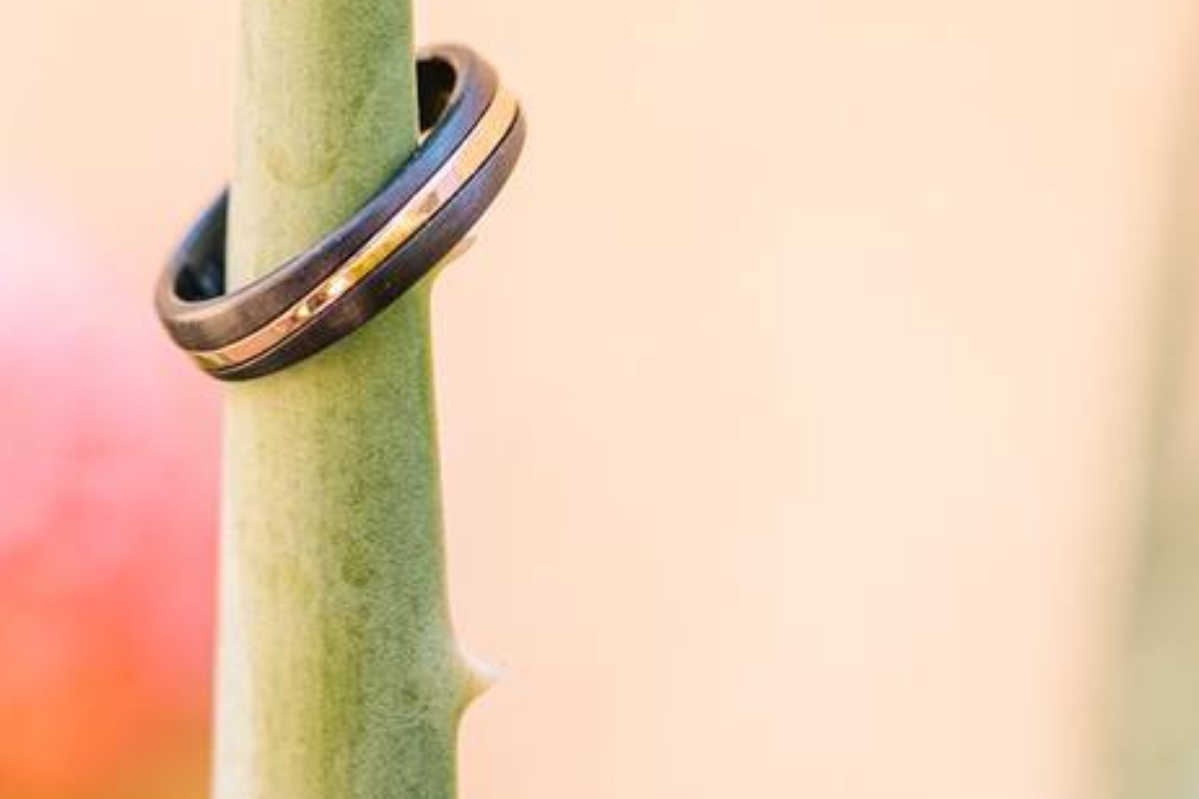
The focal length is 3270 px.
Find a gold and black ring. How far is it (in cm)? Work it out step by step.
Location: (354, 245)
Edges: (190, 356), (520, 107)
Apparent size = sqrt((520 - 190)**2 + (356 - 107)**2) = 413 px
True size ~ 2.1 cm
Distance = focal length * true size / apparent size = 3270 * 2.1 / 413 = 16.6 cm
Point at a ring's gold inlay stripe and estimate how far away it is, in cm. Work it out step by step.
Location: (377, 242)
Edges: (208, 372), (520, 112)
Apparent size = sqrt((520 - 208)**2 + (372 - 112)**2) = 406 px
True size ~ 2.1 cm
Distance = focal length * true size / apparent size = 3270 * 2.1 / 406 = 16.9 cm
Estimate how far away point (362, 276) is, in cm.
16.6
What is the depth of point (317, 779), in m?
0.176
